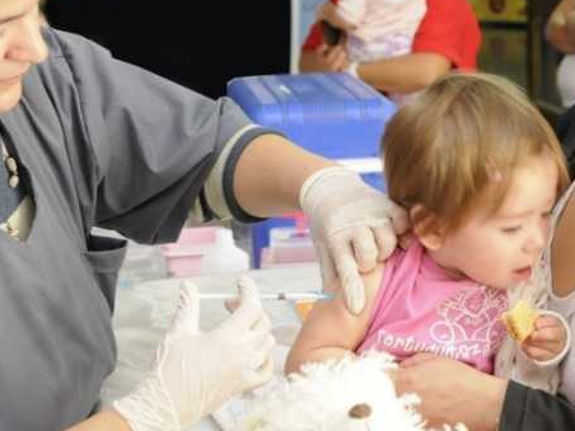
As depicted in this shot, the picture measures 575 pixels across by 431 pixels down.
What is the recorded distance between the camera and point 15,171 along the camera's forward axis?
5.28 feet

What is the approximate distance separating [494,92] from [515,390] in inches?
15.2

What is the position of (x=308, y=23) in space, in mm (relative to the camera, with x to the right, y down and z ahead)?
(74, -674, 4176)

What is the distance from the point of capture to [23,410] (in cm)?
149

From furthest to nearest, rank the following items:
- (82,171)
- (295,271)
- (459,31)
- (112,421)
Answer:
(459,31) → (295,271) → (82,171) → (112,421)

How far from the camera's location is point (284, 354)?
6.69 feet

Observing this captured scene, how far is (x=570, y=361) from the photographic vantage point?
4.93 feet

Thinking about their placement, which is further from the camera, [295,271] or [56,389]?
[295,271]

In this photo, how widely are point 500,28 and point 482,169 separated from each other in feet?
26.2

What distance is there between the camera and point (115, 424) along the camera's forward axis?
4.64ft

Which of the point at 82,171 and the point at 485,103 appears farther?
the point at 82,171

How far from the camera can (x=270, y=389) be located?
1366 mm

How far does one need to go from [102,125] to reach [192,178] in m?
0.17

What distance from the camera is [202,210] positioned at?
6.39 feet

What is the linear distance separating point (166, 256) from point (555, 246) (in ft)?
3.69

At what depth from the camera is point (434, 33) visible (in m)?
3.61

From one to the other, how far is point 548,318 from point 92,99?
749 millimetres

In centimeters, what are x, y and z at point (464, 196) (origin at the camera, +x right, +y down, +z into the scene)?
(22, -2, 149)

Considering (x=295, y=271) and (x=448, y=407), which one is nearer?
(x=448, y=407)

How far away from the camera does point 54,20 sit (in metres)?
4.06

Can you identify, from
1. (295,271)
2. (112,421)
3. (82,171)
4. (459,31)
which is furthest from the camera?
(459,31)

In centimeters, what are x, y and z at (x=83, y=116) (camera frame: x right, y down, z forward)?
(-30, -15, 176)

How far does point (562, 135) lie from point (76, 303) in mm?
772
